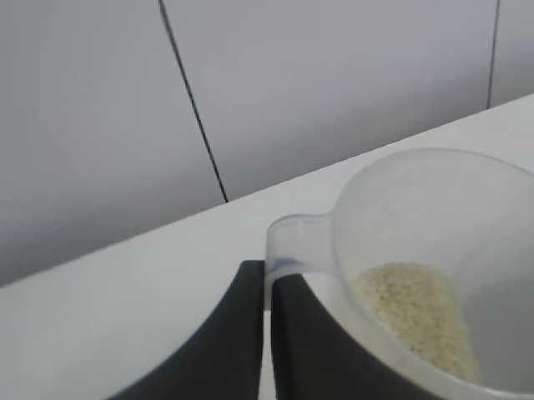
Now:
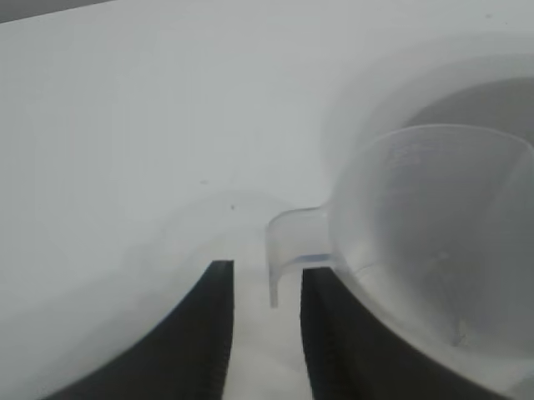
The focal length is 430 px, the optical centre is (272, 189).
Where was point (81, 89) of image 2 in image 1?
[177, 313]
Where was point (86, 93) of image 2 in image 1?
[181, 317]
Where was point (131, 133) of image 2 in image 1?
hidden
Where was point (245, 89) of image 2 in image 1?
hidden
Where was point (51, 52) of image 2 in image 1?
[151, 279]
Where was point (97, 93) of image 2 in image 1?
[190, 316]
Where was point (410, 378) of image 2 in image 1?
on the gripper
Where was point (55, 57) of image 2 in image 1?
[155, 283]
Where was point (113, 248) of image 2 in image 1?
out of view
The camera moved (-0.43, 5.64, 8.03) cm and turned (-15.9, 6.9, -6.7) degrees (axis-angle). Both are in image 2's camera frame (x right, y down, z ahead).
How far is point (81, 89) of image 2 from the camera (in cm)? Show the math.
In image 1: (177, 313)
Lens distortion: small
Corrected for the turn = (177, 313) rotated by (15.9, -6.9, 6.7) degrees = (118, 178)
Parallax in y = 178 - 89 = 89 px
Pixels from centre = 178 - 189 = -11 px
Depth = (focal length * move down - pixels from centre * move ahead) / parallax = (430 * 5.64 - (-11) * 8.03) / 89 = (2425.2 - (-88.33)) / 89 = 2513.53 / 89 = 28.2 cm
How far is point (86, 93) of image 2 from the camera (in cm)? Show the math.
In image 1: (181, 317)
Lens distortion: small
Corrected for the turn = (181, 317) rotated by (15.9, -6.9, 6.7) degrees = (122, 182)
Parallax in y = 182 - 93 = 89 px
Pixels from centre = 182 - 189 = -7 px
Depth = (focal length * move down - pixels from centre * move ahead) / parallax = (430 * 5.64 - (-7) * 8.03) / 89 = (2425.2 - (-56.21)) / 89 = 2481.41 / 89 = 27.9 cm
